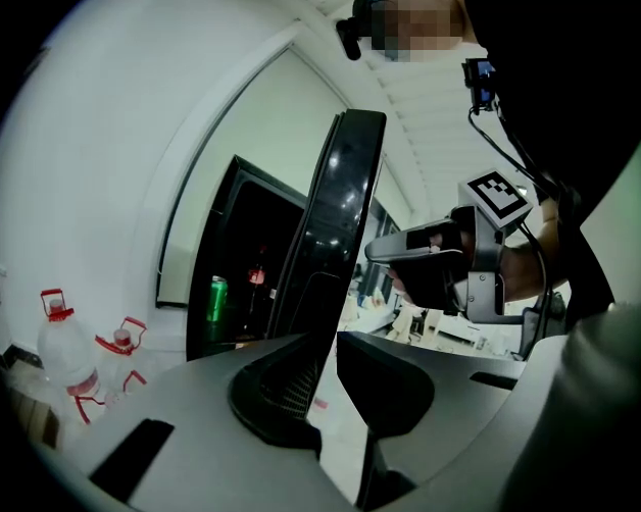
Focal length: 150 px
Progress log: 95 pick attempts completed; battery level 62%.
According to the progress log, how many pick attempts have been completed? 95 pick attempts
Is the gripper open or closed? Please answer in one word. Closed
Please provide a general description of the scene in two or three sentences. A fisheye view shows a person in dark clothing holding a device with a patterned marker cube attached, beside a black appliance whose door stands open. Drink containers are visible inside the appliance. Large clear bottles with red handles and caps stand near a white wall on the left.
Estimate how far from the lens the green can located at <215, 299> is. Reply in plain English. The depth of the green can located at <215, 299> is 0.38 m.
Which one is more distant from the lens: the point at <343, 186> or the point at <197, 183>? Reply in plain English. Comparing how far the point at <343, 186> and the point at <197, 183> are from the camera, the farther is the point at <197, 183>.
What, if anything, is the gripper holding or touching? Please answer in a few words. The edge of a black door
